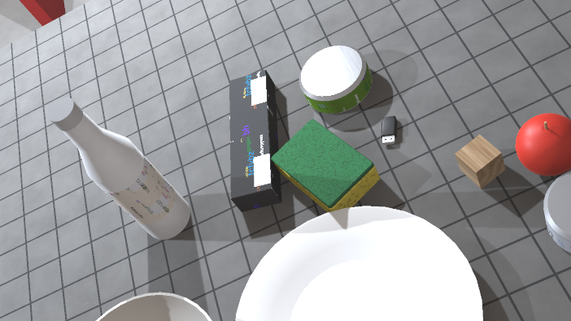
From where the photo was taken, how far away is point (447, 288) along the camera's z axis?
0.743 m

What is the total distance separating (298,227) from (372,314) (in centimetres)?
12.7

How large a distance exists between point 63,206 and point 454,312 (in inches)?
21.46

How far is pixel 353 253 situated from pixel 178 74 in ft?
1.337

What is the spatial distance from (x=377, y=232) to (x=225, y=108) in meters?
0.300

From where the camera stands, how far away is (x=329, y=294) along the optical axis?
2.604 ft

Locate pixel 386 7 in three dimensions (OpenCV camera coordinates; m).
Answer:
(0.131, -0.198, 0.992)

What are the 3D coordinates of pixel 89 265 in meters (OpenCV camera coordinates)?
(-0.245, 0.131, 0.937)

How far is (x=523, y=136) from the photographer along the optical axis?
0.760 m

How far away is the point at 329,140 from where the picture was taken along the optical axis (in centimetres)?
86.4

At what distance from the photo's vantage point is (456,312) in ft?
2.379

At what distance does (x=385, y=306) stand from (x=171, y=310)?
0.232 meters

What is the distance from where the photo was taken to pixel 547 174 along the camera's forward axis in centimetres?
76.0

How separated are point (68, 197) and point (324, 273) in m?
0.397

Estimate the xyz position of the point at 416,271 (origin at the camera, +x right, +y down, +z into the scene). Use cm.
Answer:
(13.2, 11.2, 77.0)

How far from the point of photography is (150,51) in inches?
43.96

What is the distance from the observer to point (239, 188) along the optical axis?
87.5 cm

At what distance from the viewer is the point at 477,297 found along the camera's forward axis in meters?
0.716
